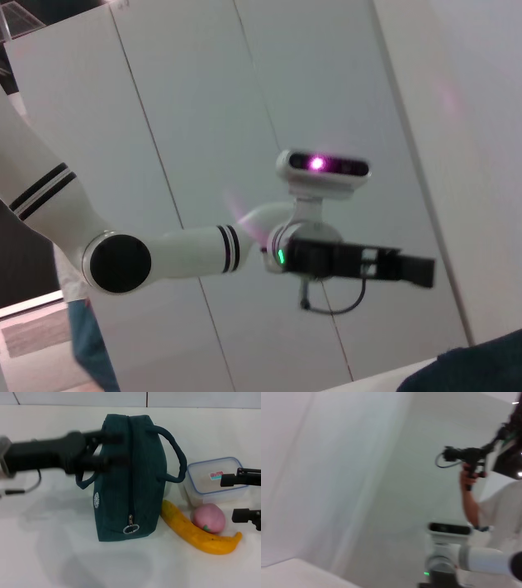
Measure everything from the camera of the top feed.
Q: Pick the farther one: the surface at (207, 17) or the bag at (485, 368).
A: Probably the surface at (207, 17).
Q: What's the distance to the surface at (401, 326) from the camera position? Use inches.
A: The surface at (401, 326) sits about 59.8 inches away.
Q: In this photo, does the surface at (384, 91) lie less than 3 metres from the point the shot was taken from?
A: Yes.
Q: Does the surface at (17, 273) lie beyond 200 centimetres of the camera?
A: Yes.
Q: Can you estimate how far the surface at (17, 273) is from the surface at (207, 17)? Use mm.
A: It comes to 3093 millimetres.
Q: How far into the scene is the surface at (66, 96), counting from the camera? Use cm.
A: Roughly 160.0 centimetres from the viewpoint.
